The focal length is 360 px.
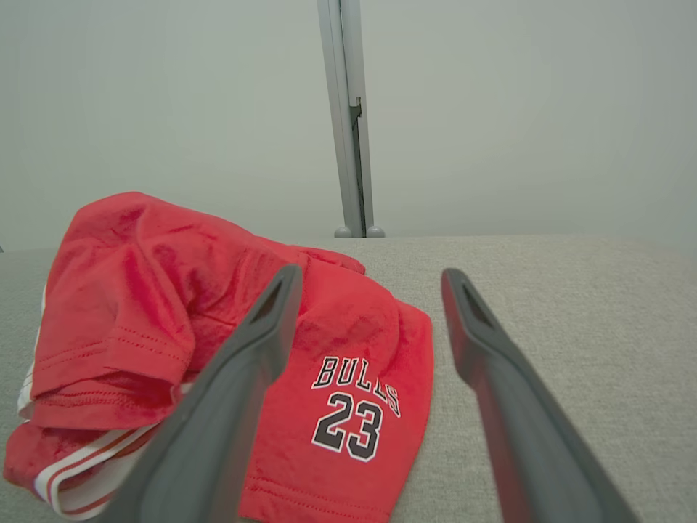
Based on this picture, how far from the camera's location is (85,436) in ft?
0.62

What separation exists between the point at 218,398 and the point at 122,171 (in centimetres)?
88.1

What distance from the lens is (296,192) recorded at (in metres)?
0.75

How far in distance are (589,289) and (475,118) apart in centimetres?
40.6

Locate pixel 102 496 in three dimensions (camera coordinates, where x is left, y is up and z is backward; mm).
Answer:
(139, -133, -205)

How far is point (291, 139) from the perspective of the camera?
690 mm

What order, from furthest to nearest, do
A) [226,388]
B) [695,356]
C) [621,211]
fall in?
[621,211] > [695,356] > [226,388]

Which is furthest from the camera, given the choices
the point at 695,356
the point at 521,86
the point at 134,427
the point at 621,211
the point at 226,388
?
the point at 621,211

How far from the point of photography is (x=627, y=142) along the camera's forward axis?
1.898 feet

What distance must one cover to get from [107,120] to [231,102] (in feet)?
0.90

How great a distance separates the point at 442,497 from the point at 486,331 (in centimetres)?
15.4

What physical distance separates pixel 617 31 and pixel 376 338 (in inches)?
24.70

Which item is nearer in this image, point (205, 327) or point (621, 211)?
point (205, 327)

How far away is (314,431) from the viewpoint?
198 millimetres

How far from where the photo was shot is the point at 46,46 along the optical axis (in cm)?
67.4

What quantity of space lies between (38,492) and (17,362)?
0.609 feet

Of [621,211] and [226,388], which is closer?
[226,388]

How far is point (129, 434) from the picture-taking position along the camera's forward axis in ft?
0.63

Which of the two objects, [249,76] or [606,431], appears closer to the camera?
[606,431]

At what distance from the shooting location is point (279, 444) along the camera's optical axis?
0.640 ft

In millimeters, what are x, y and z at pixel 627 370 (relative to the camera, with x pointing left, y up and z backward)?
(-199, -78, -236)

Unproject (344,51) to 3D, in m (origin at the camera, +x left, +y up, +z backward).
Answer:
(0.006, 0.361, -0.602)

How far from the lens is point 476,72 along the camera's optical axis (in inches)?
22.52
